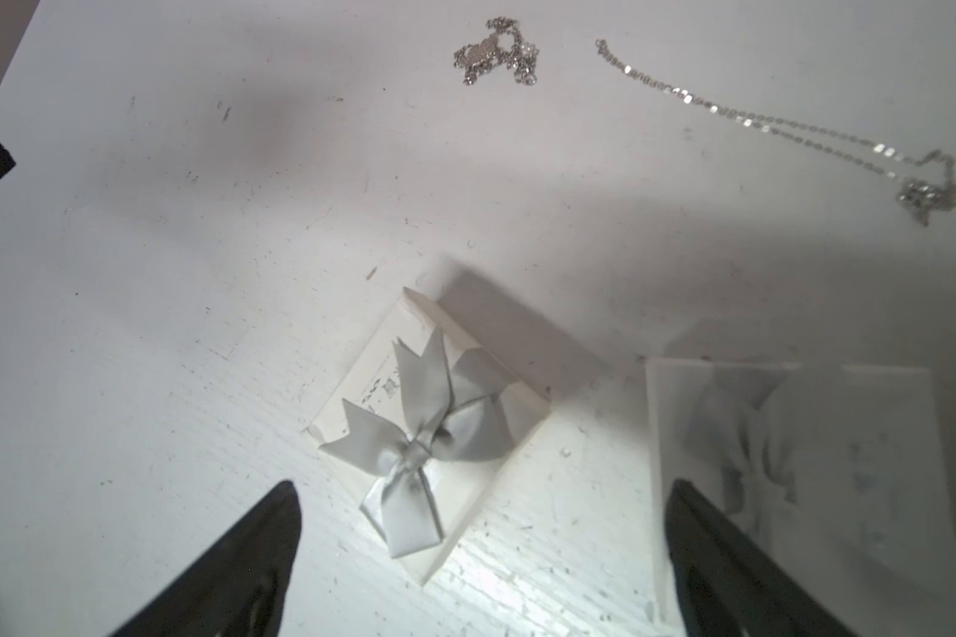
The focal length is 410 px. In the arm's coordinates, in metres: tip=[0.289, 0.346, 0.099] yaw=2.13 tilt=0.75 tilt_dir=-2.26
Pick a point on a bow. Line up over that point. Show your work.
Bow: pixel (456, 423)
Where the gripper would land: (544, 444)
Offset right in the image ≈ -0.025 m
Offset up in the image ≈ 0.011 m
Image right, in the arm's axes = (cos(yaw), sin(yaw)) = (cos(2.13), sin(2.13)) = (-0.531, 0.848)
Image up, in the arm's axes = (-sin(yaw), cos(yaw)) = (-0.848, -0.531)
Move = offset right * image right + offset up * image up = -0.025 * (-0.531, 0.848) + 0.011 * (-0.848, -0.531) = (0.004, -0.027) m
Goal = tip + move = (0.289, 0.346) + (0.004, -0.027) = (0.293, 0.319) m
Length of the move = sqrt(0.004^2 + (-0.027)^2) = 0.027 m
Lined up already (within 0.02 m)? 0.027 >= 0.02, so no
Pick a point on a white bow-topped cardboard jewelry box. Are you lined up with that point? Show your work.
White bow-topped cardboard jewelry box: pixel (459, 481)
Where the gripper would land: (544, 444)
Offset right in the image ≈ -0.025 m
Offset up in the image ≈ -0.008 m
Image right, in the arm's axes = (cos(yaw), sin(yaw)) = (cos(2.13), sin(2.13)) = (-0.531, 0.848)
Image up, in the arm's axes = (-sin(yaw), cos(yaw)) = (-0.848, -0.531)
Move = offset right * image right + offset up * image up = -0.025 * (-0.531, 0.848) + (-0.008) * (-0.848, -0.531) = (0.020, -0.017) m
Goal = tip + move = (0.289, 0.346) + (0.020, -0.017) = (0.309, 0.329) m
Length of the move = sqrt(0.020^2 + (-0.017)^2) = 0.026 m
Lined up (within 0.02 m)? 0.026 >= 0.02, so no
